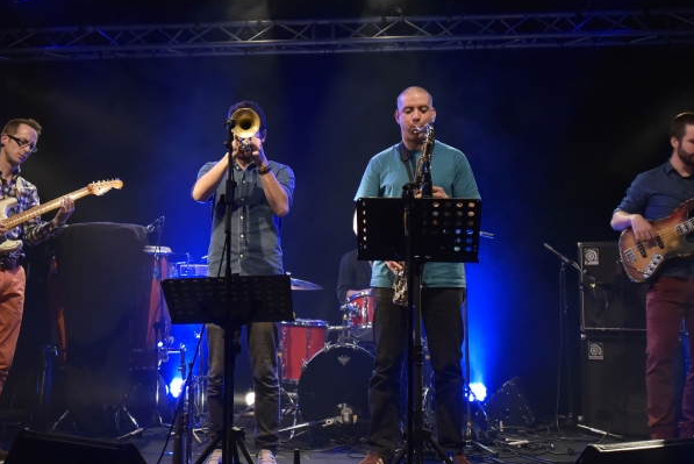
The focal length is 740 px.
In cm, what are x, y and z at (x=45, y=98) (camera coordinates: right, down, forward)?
(-386, -171, 938)

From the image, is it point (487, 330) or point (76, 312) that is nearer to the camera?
point (76, 312)

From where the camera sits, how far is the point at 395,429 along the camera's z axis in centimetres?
463

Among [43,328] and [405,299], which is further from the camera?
[43,328]

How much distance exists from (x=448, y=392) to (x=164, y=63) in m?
6.40

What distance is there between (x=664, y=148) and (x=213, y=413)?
21.4 ft

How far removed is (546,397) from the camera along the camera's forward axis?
8.69 meters

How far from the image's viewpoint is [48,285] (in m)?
7.15

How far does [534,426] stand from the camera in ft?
25.1

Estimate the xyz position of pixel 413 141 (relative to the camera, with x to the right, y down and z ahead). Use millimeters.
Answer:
(422, -580, 4722)

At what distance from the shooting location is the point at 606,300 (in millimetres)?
7447

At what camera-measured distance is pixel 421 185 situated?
12.9ft

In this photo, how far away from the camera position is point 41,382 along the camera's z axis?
734 cm

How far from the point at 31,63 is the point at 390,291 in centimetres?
682

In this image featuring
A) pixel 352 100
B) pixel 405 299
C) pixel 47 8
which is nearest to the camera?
pixel 405 299

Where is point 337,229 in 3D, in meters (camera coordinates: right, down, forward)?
(-0.12, -0.03, 9.21)

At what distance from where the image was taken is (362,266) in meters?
8.41

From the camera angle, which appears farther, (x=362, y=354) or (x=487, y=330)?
(x=487, y=330)

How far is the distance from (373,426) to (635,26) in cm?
580

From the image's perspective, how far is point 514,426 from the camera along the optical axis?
25.0 ft

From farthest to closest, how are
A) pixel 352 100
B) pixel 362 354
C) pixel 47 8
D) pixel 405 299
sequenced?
pixel 352 100 > pixel 47 8 > pixel 362 354 > pixel 405 299

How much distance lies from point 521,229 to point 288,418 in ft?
12.3

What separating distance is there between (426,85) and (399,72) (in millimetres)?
372
